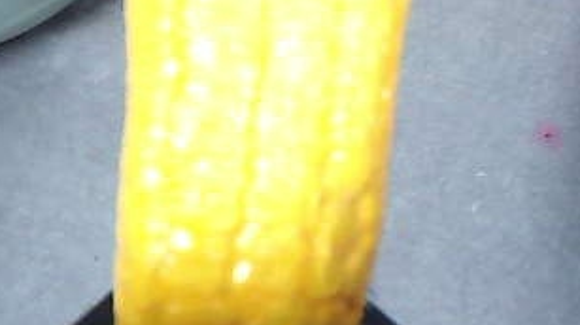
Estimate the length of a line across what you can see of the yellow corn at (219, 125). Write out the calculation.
Real span ≈ 3.1 cm
Opposite edges: (126, 125), (392, 125)
Apparent span = 392 − 126 = 266 px
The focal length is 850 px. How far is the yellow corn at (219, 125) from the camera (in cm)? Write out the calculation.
Distance = focal length × real span ÷ apparent span = 850 × 3.1 ÷ 266 = 9.9 cm
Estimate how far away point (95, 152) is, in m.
0.40
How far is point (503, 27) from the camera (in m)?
0.39
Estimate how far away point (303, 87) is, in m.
0.09
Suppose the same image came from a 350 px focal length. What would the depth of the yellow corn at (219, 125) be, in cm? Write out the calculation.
Distance = focal length × real span ÷ apparent span = 350 × 3.1 ÷ 266 = 4.1 cm
